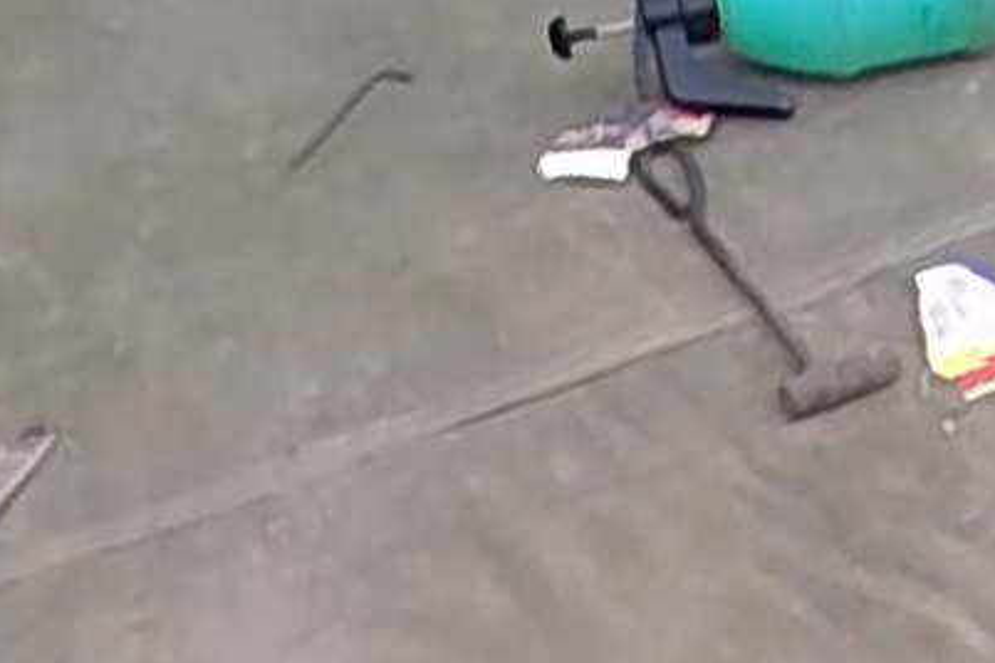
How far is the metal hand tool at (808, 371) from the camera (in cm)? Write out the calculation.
Edge pixels: (633, 158), (870, 394)
Physical span across the view ≈ 19.9 cm
Apparent span = √((870 − 633)² + (394 − 158)²) = 334 px
Focal length ≈ 1960 px
Distance from the camera = focal length × physical span ÷ apparent span = 1960 × 19.9 ÷ 334 = 116.8 cm
